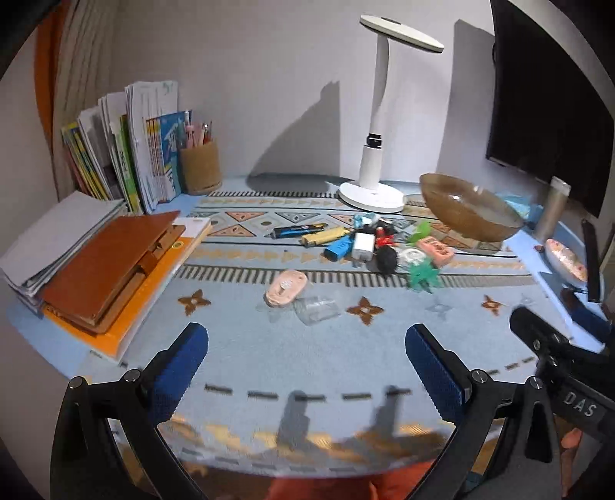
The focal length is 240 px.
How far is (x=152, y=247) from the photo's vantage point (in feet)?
0.927

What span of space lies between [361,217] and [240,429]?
0.319 meters

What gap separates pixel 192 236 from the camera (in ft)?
1.123

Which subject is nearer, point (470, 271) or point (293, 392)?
point (293, 392)

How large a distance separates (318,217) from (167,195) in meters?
0.361

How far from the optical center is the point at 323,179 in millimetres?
596

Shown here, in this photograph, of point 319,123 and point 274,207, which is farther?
point 319,123

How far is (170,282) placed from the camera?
11.00 inches

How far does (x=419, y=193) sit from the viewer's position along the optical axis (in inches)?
22.89

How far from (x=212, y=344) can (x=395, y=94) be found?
62.7 centimetres

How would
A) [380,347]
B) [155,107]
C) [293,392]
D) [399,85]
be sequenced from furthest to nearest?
[399,85] → [155,107] → [380,347] → [293,392]

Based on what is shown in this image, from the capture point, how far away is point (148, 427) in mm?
42

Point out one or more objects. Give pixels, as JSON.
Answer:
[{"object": "brown bowl", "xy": [467, 210]}]

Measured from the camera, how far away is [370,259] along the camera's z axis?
0.325 metres

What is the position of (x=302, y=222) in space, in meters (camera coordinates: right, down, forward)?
(-0.004, -0.062, 0.420)

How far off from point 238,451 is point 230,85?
2.207 feet

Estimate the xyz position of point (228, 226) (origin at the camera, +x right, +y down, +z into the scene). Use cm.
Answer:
(-13.6, -5.4, 40.2)

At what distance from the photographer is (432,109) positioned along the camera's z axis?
457 millimetres
